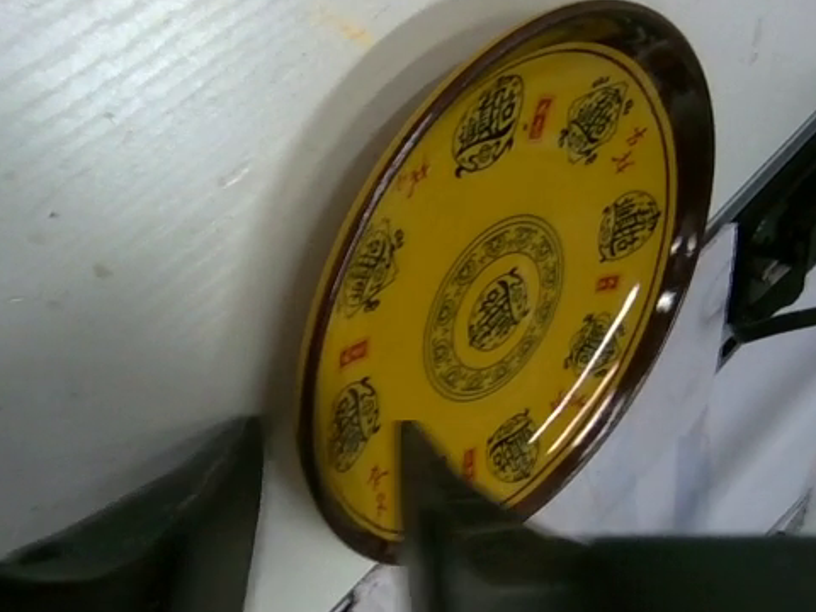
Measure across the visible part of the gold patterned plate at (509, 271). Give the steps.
True span ≈ 14.7 cm
Edges: (368, 555), (642, 6)
Span in pixels = √((642 − 368)² + (555 − 6)²) = 614 px
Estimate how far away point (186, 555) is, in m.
0.088
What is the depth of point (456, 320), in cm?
17.6
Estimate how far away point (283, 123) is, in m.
0.124
